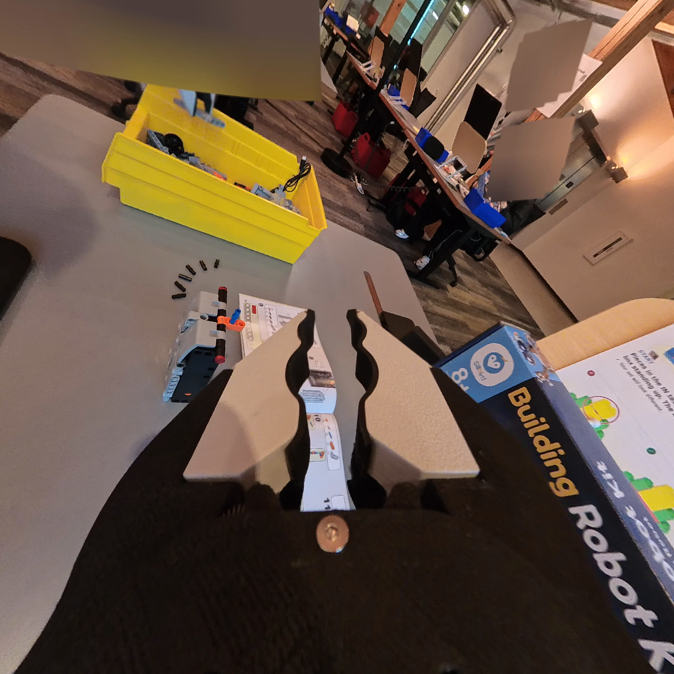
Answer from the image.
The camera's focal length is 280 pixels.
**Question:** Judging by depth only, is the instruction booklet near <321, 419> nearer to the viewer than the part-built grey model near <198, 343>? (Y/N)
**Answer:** N

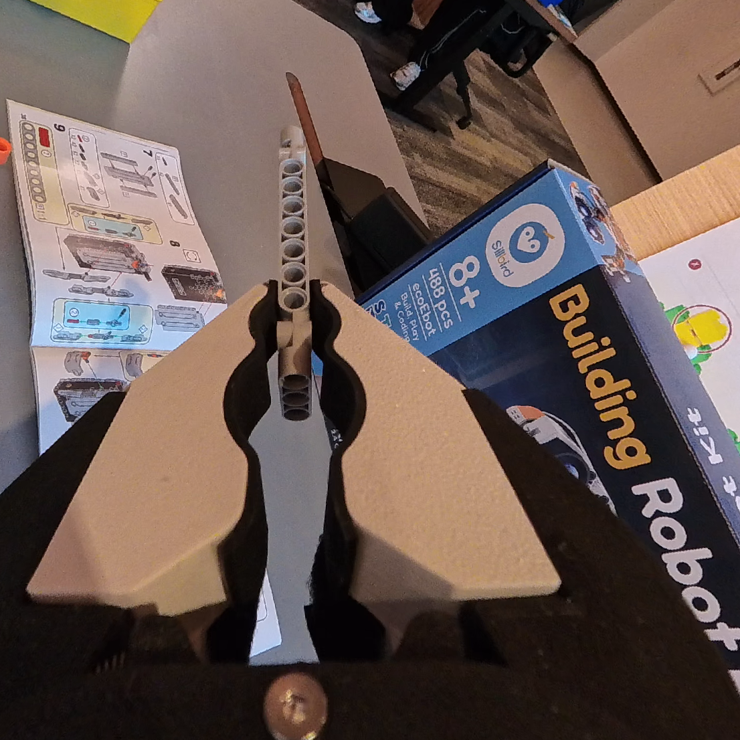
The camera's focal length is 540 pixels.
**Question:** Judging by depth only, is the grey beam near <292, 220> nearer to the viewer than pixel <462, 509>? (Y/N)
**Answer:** N

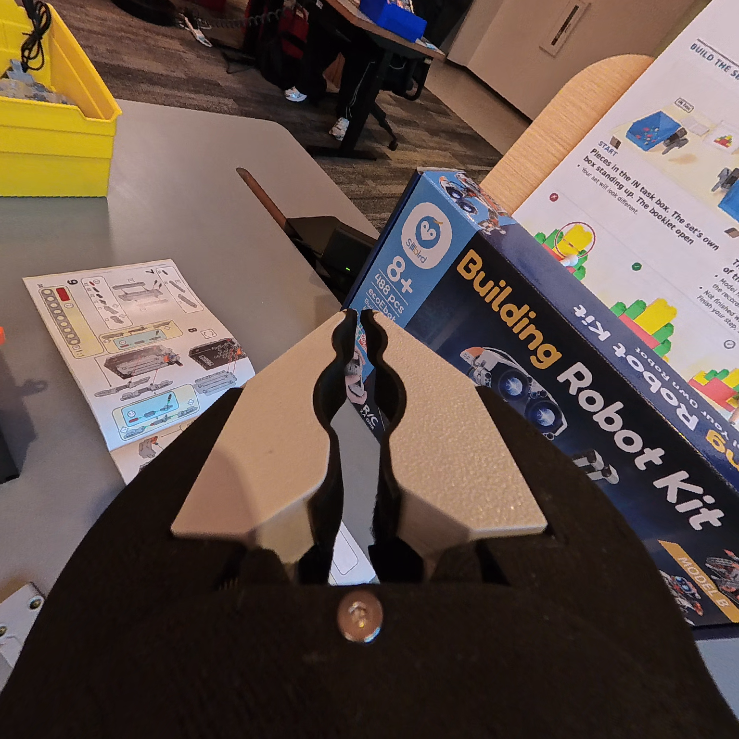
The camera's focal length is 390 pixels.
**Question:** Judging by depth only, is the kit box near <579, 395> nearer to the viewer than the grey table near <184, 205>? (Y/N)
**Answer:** Y

